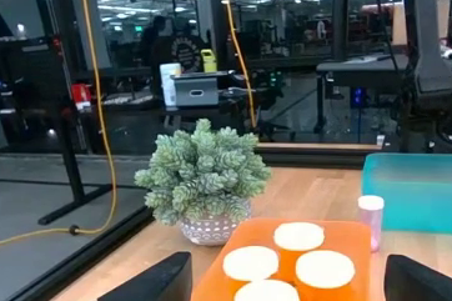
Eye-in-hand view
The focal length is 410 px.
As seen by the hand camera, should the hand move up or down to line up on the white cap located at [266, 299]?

Down

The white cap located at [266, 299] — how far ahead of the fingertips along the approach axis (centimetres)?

~15.0 centimeters

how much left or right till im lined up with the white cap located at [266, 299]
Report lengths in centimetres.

0.2 centimeters to the left

